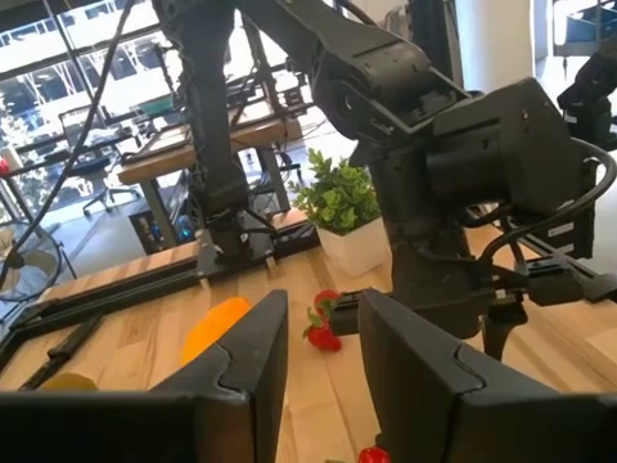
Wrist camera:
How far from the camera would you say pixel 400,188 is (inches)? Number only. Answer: 11.0
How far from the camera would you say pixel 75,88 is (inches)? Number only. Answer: 147.8
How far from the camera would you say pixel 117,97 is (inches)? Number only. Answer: 147.5
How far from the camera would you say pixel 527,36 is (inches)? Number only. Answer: 145.2
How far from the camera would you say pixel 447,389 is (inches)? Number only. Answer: 2.4
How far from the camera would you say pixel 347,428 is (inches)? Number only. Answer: 13.6
